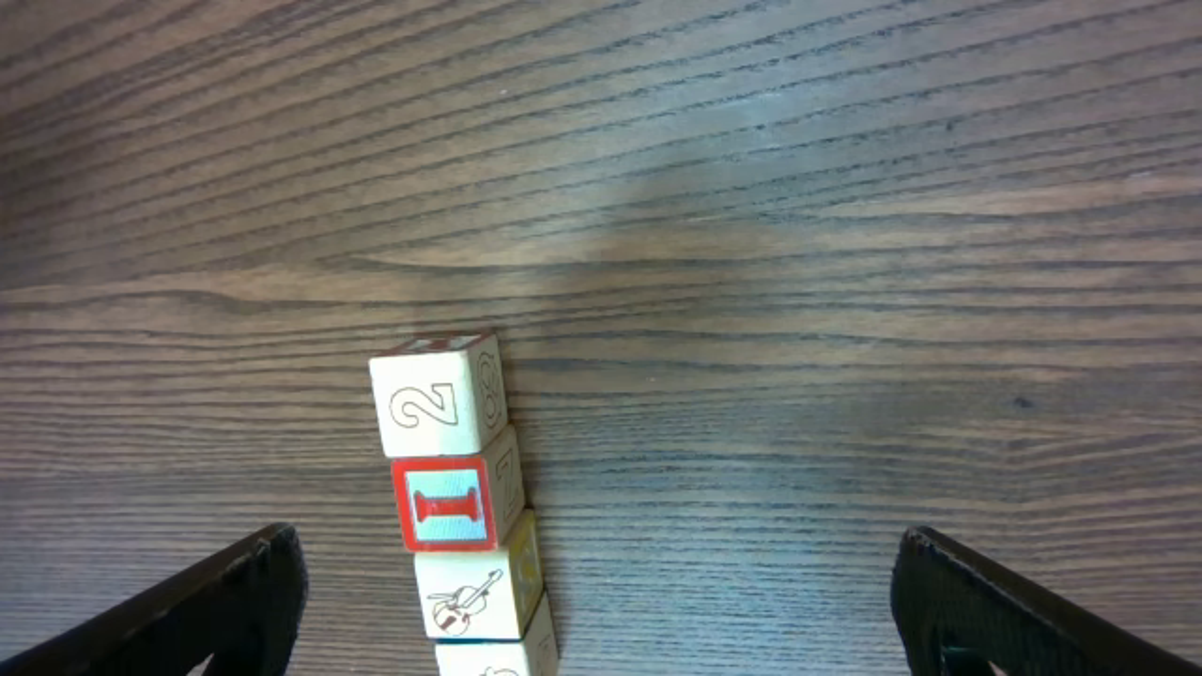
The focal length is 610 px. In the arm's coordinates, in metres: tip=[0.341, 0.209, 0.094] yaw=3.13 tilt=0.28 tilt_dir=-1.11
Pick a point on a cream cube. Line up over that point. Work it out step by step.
Cream cube: at (436, 376)
Going straight down, the gripper lands at: (639, 389)
Gap right in the image ≈ -0.055 m
Gap up in the image ≈ 0.009 m
Image right, in the arm's axes = (cos(yaw), sin(yaw)) = (cos(3.13), sin(3.13)) = (-1.000, 0.012)
Image up, in the arm's axes = (-sin(yaw), cos(yaw)) = (-0.012, -1.000)
Move = gap right × image right + gap up × image up = -0.055 × (-1.000, 0.012) + 0.009 × (-0.012, -1.000) = (0.055, -0.010) m
Target = tip + move = (0.341, 0.209) + (0.055, -0.010) = (0.396, 0.199) m
Length of the move = √(0.055² + (-0.010)²) = 0.056 m
Lined up before the move (within 0.02 m)? 0.056 ≥ 0.02, so no
